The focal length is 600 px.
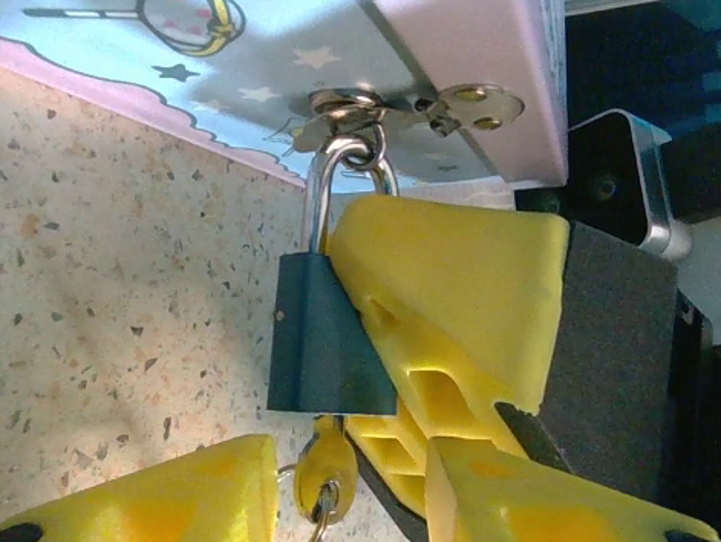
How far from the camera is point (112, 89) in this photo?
98 mm

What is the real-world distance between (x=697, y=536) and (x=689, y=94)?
82.8 centimetres

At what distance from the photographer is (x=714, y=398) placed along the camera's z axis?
0.413 ft

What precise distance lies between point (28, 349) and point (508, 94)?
8.3 centimetres

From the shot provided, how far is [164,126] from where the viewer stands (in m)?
0.117

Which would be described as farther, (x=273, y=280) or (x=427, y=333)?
(x=273, y=280)

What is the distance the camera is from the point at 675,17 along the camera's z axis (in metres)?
0.772

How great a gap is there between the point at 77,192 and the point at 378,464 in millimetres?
76

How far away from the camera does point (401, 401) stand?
10.2 cm

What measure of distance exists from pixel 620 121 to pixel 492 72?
0.097 meters

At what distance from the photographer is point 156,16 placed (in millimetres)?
74

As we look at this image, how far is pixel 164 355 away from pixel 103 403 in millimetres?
17

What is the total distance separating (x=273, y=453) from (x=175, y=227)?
56mm

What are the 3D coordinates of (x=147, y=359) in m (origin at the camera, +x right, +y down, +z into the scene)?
(-0.041, 0.017, 0.115)

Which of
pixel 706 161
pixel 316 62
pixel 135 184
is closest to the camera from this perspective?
pixel 316 62

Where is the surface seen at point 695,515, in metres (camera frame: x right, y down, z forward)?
(0.061, 0.045, 0.112)

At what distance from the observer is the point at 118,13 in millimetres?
73

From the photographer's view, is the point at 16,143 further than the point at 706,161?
No

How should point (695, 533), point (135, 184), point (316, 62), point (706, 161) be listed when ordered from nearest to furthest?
point (695, 533), point (316, 62), point (135, 184), point (706, 161)

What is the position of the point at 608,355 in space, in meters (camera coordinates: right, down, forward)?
(0.040, 0.014, 0.098)

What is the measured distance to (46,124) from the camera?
94 millimetres

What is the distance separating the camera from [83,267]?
0.329 feet
